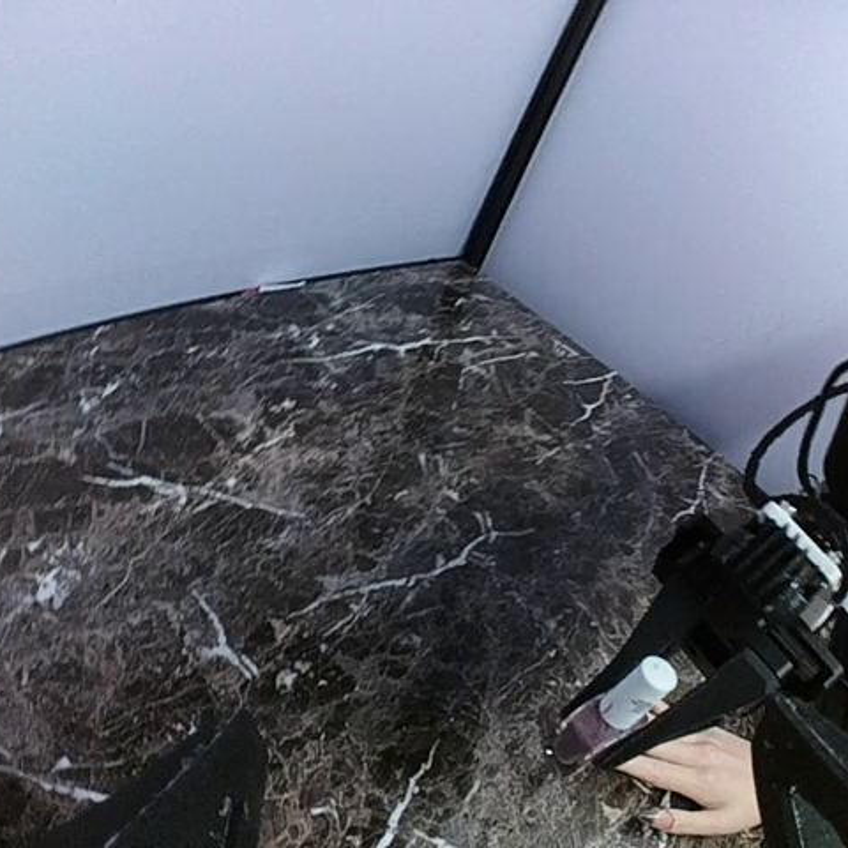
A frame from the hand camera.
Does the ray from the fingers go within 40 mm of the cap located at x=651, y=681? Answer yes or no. no
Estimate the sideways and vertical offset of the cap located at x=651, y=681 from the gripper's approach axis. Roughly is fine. Move the gripper 52 mm right and 77 mm down.
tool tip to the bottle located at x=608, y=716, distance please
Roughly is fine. Approximately 137 mm.
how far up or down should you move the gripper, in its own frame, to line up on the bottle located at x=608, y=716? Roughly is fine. Move 99 mm down.
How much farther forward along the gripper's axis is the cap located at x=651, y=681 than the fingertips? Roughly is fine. The cap located at x=651, y=681 is 83 mm ahead.
